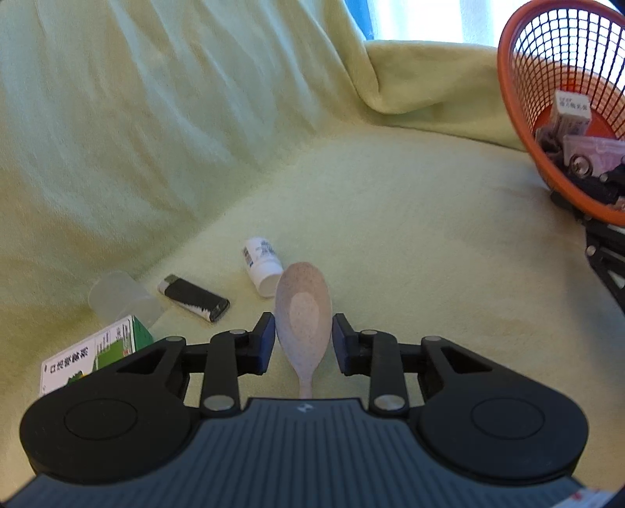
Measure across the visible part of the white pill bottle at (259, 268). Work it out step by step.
Real span: about 2.5 cm
Opposite edges: (248, 275), (278, 258)
Span in the image = sqrt((278 - 248)^2 + (275 - 258)^2) = 34 px
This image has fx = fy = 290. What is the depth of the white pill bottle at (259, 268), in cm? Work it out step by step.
Distance from the camera = focal length * real span / span in the image = 290 * 2.5 / 34 = 21.3 cm
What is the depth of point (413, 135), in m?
0.39
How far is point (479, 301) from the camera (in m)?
0.16
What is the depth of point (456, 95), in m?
0.38
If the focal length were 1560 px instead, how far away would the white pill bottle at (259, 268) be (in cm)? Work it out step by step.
Distance from the camera = focal length * real span / span in the image = 1560 * 2.5 / 34 = 114.7 cm
